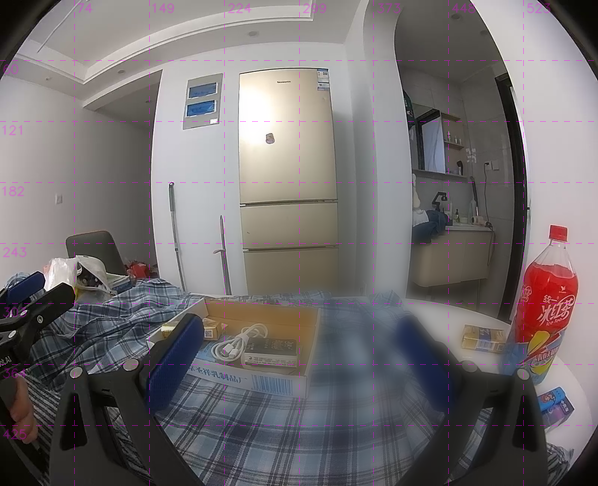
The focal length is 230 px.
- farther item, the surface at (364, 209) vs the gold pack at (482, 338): surface at (364, 209)
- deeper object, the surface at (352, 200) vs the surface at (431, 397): surface at (352, 200)
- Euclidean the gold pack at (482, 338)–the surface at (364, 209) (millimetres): 1336
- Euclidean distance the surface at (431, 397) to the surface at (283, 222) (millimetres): 1168
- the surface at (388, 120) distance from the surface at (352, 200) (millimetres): 681
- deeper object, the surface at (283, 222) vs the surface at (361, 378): surface at (283, 222)
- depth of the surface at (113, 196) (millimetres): 2327
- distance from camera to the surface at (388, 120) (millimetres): 1169
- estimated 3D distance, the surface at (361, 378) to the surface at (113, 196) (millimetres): 3454
